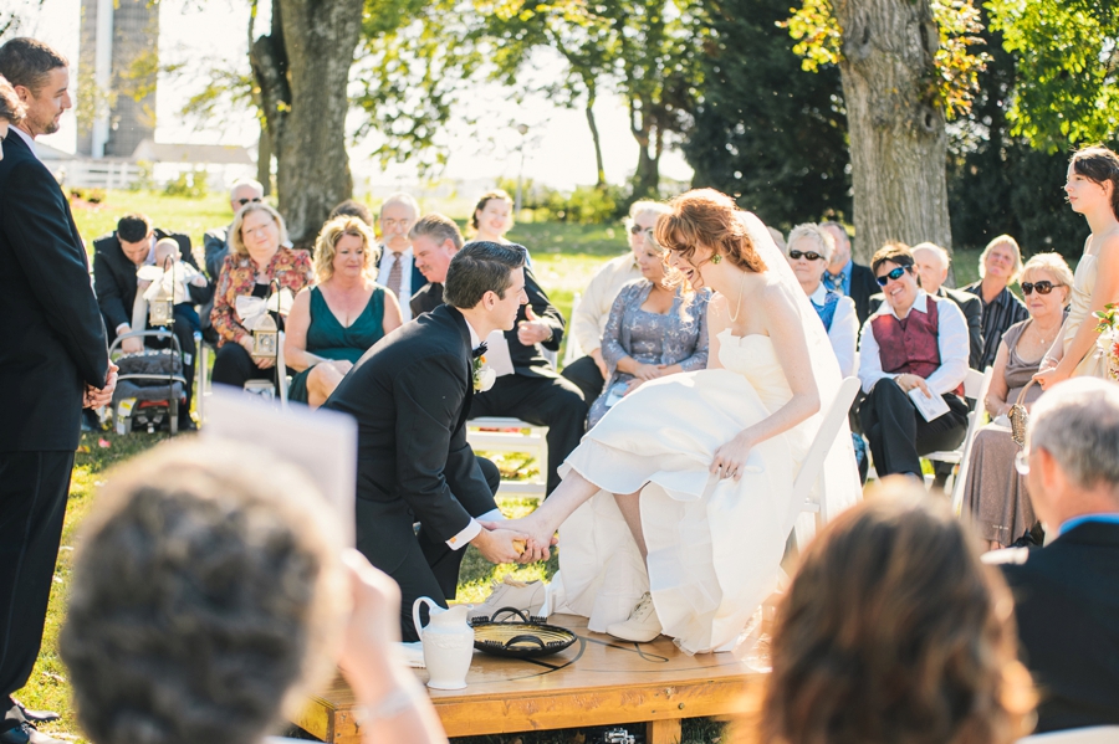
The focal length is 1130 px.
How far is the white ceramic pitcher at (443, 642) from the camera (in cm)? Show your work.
Edge pixels: (427, 596), (447, 689)
Physical span ≈ 28.6 cm
Span in pixels = √((447 - 427)² + (689 - 596)²) = 95 px
Distance = focal length · physical span / span in pixels = 1130 · 28.6 / 95 = 340.2 cm
